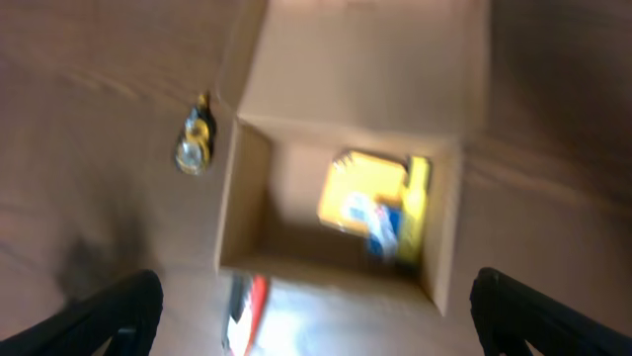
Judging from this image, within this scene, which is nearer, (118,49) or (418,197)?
(418,197)

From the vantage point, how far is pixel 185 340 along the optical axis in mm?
383

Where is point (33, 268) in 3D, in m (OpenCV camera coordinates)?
(-0.372, 0.122, 0.421)

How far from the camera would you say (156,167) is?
404 millimetres

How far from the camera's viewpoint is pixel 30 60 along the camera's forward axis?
0.445 m

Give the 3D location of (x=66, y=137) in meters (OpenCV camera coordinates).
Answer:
(-0.332, -0.052, 0.428)

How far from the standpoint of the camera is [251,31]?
293 mm

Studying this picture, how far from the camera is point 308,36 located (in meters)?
0.301

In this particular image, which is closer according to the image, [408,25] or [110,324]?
[110,324]

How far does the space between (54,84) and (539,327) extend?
0.570 meters

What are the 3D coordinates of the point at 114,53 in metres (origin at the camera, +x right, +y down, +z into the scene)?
(-0.267, -0.164, 0.426)

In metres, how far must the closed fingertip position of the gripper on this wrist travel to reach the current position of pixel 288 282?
0.193

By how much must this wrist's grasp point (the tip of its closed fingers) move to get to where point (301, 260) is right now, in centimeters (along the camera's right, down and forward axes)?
(-1.2, 5.8, 26.0)

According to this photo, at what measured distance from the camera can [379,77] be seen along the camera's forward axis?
0.917 ft

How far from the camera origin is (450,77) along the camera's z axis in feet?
0.881

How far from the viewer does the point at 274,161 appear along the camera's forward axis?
0.380 meters

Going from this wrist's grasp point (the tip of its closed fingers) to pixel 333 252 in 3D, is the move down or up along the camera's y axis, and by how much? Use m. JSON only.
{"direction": "down", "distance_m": 0.051}

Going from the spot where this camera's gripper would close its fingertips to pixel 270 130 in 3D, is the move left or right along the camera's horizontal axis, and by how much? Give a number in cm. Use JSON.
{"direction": "left", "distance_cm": 4.2}

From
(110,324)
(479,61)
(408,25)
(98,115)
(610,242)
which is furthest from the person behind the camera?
(98,115)

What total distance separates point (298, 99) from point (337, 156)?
0.343 feet

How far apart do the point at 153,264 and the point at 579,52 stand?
54.3cm

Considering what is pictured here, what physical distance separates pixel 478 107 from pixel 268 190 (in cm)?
23.4

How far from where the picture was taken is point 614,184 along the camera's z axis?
326 mm

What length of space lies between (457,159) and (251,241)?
0.733 feet

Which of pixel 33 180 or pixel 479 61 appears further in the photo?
pixel 33 180

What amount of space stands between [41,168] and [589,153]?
66.4cm

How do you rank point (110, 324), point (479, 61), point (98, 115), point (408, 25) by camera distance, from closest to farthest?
point (110, 324)
point (479, 61)
point (408, 25)
point (98, 115)
